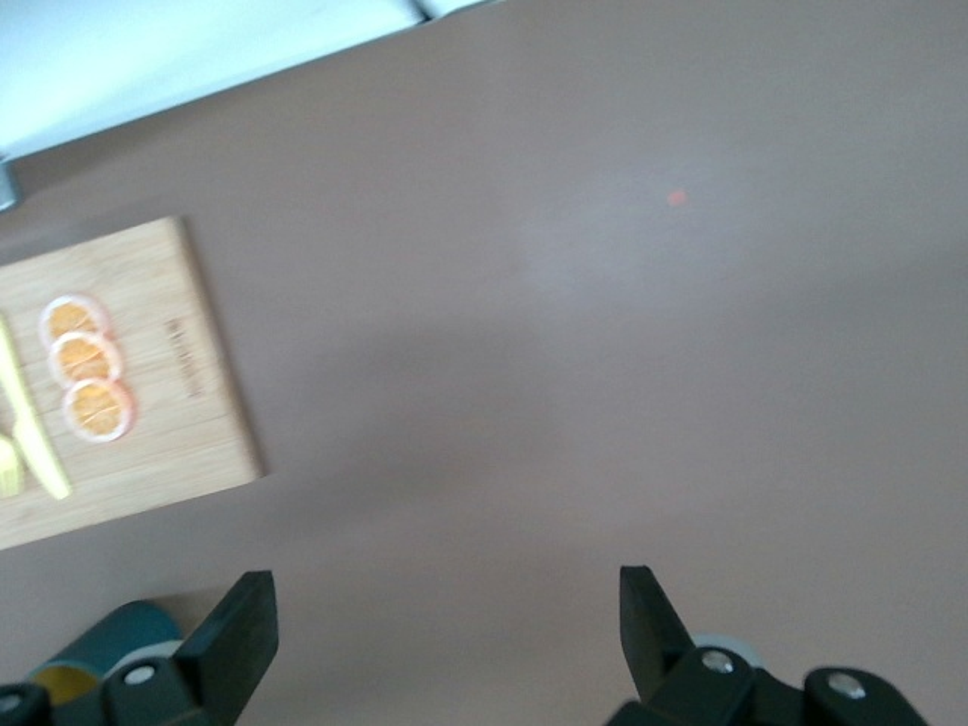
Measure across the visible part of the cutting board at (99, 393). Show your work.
Actual span ≈ 23.8 cm
Endpoints: (60, 249), (131, 512)
Span in pixels = sqrt((131 - 60)^2 + (512 - 249)^2) = 272 px
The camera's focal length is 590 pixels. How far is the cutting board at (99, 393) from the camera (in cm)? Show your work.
Depth = focal length * actual span / span in pixels = 590 * 23.8 / 272 = 51.6 cm
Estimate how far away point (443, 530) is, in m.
0.54
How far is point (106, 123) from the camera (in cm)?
50.4
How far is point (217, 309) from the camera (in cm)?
52.0
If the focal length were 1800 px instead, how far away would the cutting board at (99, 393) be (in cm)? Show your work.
Depth = focal length * actual span / span in pixels = 1800 * 23.8 / 272 = 157.5 cm
